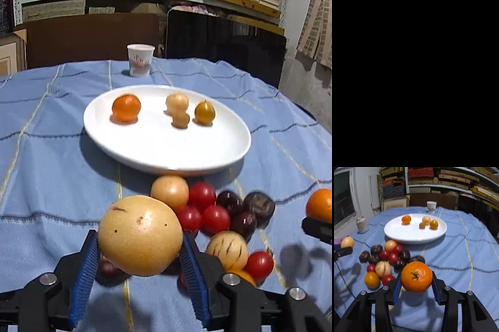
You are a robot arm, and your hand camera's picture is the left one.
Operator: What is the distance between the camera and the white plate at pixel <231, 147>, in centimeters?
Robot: Depth: 34.1 centimeters.
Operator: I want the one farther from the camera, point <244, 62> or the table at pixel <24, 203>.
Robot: That's point <244, 62>.
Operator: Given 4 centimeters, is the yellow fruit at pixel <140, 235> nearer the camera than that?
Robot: No
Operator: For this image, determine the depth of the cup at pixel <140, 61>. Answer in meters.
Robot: Close to 0.548 meters.
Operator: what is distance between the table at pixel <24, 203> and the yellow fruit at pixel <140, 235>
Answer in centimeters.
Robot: I'd say 19.1 centimeters.
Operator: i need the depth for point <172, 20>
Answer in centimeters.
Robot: It's about 118.1 centimeters away.
